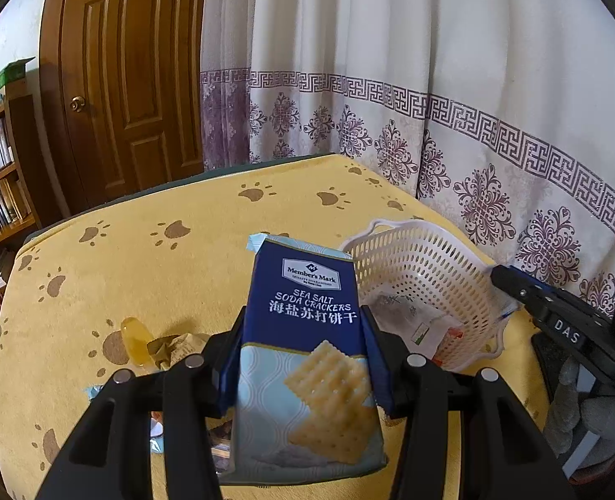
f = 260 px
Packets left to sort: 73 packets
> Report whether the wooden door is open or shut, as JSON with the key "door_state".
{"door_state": "shut"}
> Checking: how far is the wooden door at 132,75 from my camera right now in centimeters? Round it. Tell me briefly.
The camera is 71 cm from the wooden door at 132,75.
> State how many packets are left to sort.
There are 73 packets left to sort.
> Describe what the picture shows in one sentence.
A black gripper holds a blue packet of sea salt soda crackers above a table with a yellow paw-print cover, with a white basket and other items on it and a door and patterned curtains behind.
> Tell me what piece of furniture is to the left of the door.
A bookshelf stands to the left of the door.
> is the spot at 368,99 more distant from the lens than the yellow jelly cup at 135,337
yes
